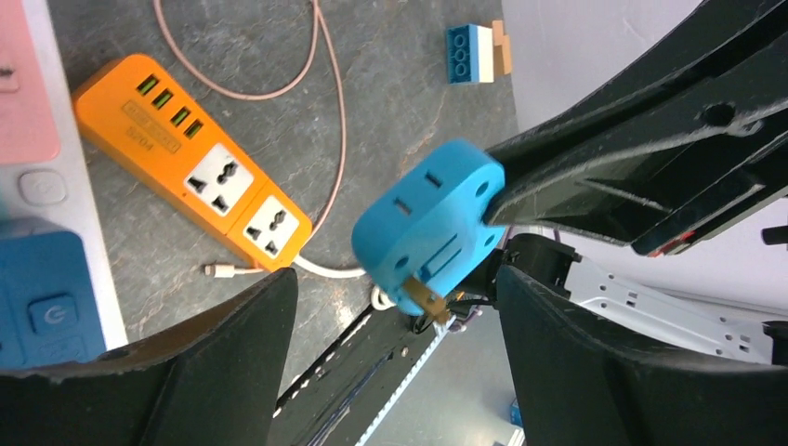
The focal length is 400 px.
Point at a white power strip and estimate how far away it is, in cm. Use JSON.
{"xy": [45, 188], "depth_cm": 18.4}
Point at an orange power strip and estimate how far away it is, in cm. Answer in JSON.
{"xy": [140, 118], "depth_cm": 21.1}
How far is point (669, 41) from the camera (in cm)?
14.3
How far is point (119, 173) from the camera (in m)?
0.232
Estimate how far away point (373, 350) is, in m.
0.429
